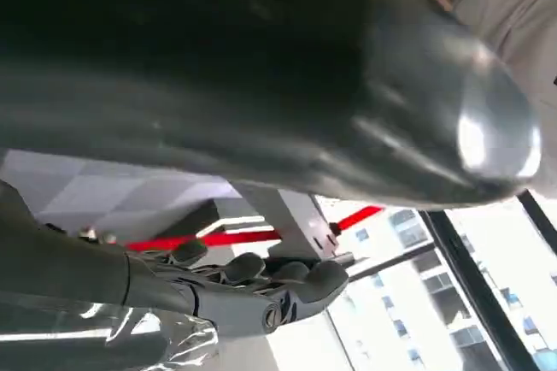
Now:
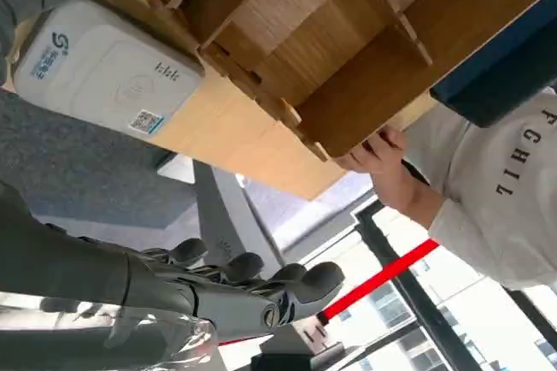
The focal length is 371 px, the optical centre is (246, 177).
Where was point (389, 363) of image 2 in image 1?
[401, 282]
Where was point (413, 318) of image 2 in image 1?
[430, 240]
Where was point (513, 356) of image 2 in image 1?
[525, 286]
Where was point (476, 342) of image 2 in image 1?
[489, 270]
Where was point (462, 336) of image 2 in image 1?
[478, 263]
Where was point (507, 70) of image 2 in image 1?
out of view
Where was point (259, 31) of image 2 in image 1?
out of view
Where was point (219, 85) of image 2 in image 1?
out of view
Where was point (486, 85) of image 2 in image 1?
out of view
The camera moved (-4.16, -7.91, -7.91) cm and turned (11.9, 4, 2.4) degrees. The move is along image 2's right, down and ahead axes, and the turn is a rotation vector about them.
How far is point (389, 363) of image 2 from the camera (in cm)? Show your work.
Match in image 1: (401, 282)
Lens distortion: small
With the camera's turn undone = (401, 282) rotated by (-11.9, -4, -2.4) degrees = (389, 361)
Disparity in y = 361 − 363 = -2 px, too small to triangulate
Estimated depth ≈ 318.0 cm
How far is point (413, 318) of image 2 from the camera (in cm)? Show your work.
Match in image 1: (430, 240)
Lens distortion: small
With the camera's turn undone = (430, 240) rotated by (-11.9, -4, -2.4) degrees = (412, 312)
Disparity in y = 312 − 318 = -6 px, too small to triangulate
Estimated depth ≈ 314.6 cm
